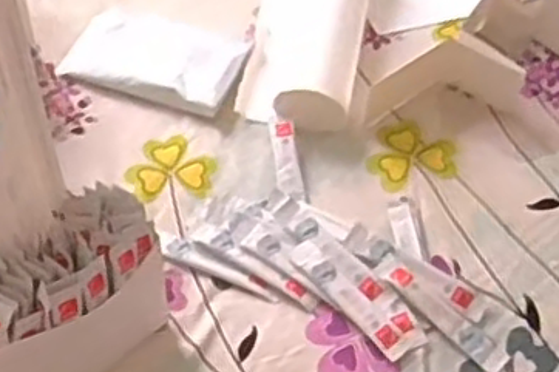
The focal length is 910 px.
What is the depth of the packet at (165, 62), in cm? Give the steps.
Opposite edges: (76, 39), (237, 86)
Actual span ≈ 12.6 cm
Span in pixels = √((237 − 76)² + (86 − 39)²) = 168 px
Depth = focal length × actual span ÷ span in pixels = 910 × 12.6 ÷ 168 = 68.2 cm
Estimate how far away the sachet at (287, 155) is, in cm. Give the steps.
Opposite edges: (280, 119), (294, 199)
Actual span ≈ 5.6 cm
Span in pixels = √((294 − 280)² + (199 − 119)²) = 81 px
Depth = focal length × actual span ÷ span in pixels = 910 × 5.6 ÷ 81 = 62.9 cm
